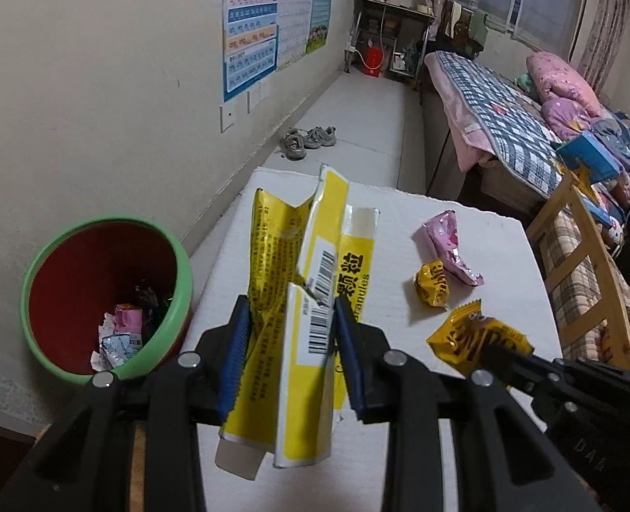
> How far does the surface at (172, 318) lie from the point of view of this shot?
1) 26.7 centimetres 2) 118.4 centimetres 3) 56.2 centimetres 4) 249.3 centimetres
1) 26.7 centimetres
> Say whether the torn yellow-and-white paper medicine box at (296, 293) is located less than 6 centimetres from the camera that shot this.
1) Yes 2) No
2) No
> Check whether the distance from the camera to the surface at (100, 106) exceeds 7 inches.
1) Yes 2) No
1) Yes
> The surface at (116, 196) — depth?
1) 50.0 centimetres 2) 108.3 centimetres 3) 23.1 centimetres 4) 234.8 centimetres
1) 50.0 centimetres
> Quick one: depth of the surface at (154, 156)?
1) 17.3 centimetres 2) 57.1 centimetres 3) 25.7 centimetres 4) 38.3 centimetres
2) 57.1 centimetres
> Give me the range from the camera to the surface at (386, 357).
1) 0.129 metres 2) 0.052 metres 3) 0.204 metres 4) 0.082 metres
4) 0.082 metres
